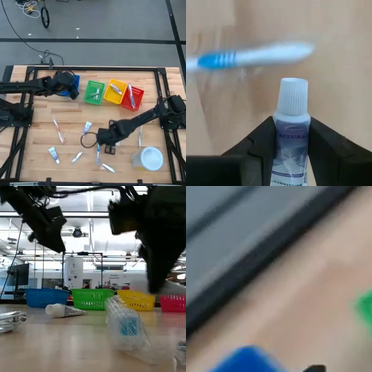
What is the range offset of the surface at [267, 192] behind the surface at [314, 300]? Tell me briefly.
139 cm, approximately.
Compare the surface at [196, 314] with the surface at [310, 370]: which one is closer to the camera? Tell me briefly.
the surface at [310, 370]
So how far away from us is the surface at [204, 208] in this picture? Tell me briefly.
Roughly 176 cm.
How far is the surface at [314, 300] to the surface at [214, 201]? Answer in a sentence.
I'd say 150 cm.
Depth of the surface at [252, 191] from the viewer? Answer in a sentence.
The surface at [252, 191] sits about 176 cm away.
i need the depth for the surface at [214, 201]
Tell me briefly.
Roughly 177 cm.
